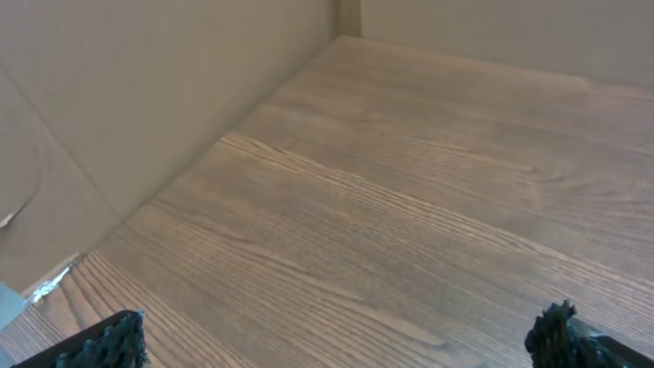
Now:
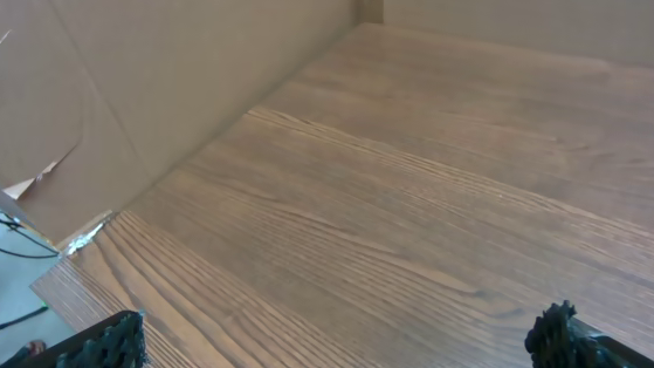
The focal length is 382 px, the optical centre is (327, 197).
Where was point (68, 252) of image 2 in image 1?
[33, 300]
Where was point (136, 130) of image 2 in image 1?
[99, 171]
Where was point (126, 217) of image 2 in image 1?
[94, 259]
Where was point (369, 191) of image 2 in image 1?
[338, 230]
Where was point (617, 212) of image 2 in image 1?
[588, 253]
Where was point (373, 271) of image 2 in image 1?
[339, 320]
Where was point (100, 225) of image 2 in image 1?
[66, 269]
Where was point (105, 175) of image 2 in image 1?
[69, 219]
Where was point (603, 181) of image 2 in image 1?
[576, 216]
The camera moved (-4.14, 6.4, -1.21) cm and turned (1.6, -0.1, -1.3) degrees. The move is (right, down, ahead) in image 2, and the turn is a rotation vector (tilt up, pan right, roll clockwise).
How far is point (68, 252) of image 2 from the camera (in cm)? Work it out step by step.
Match in image 1: (33, 300)
Lens distortion: small
Corrected for the turn = (33, 300) rotated by (-1.6, 0.1, 1.3) degrees = (29, 305)
Disparity in y = 305 - 252 = 53 px
Pixels from centre = 305 - 197 = 108 px
Depth = (focal length * move down - pixels from centre * move ahead) / disparity = (382 * 6.4 - 108 * (-1.21)) / 53 = (2444.8 - (-130.68)) / 53 = 2575.48 / 53 = 48.6 cm
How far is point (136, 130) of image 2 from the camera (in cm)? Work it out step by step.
Match in image 1: (99, 171)
Lens distortion: small
Corrected for the turn = (99, 171) rotated by (-1.6, 0.1, 1.3) degrees = (101, 177)
Disparity in y = 177 - 130 = 47 px
Pixels from centre = 177 - 197 = -20 px
Depth = (focal length * move down - pixels from centre * move ahead) / disparity = (382 * 6.4 - (-20) * (-1.21)) / 47 = (2444.8 - 24.2) / 47 = 2420.6 / 47 = 51.5 cm
